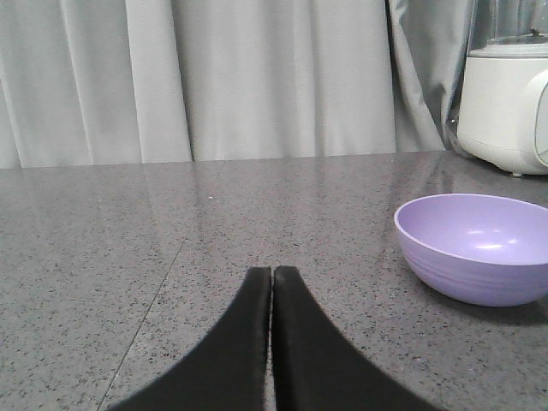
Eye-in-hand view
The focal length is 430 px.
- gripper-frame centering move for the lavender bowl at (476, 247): right: 184 mm and down: 115 mm
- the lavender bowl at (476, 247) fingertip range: 324 mm
